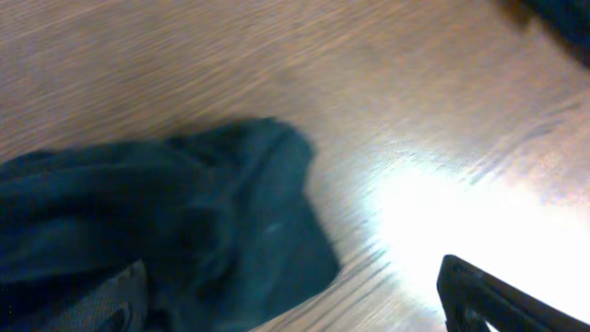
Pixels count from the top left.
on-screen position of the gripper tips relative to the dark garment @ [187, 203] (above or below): Below
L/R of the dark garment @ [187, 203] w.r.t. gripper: Left
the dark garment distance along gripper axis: 6.7 cm
